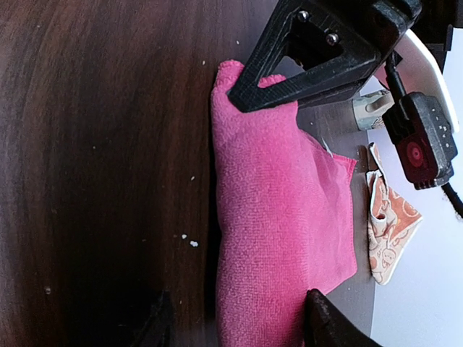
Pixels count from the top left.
to point at the pink towel at pixel 285,199 how must the gripper move in left right and up down
Reply in plain English.
0.020 meters right and 0.035 meters up.

Quick check: fingertips to the pink towel at pixel 285,199, along the approach axis, how far? Reply in plain English.
0.028 meters ahead.

